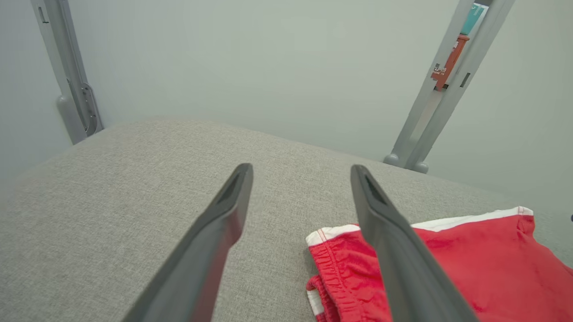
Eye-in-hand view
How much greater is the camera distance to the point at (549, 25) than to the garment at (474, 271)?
223 mm
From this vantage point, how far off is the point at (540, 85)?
512 mm
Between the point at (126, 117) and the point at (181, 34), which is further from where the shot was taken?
The point at (126, 117)
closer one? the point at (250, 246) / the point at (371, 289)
The point at (371, 289)
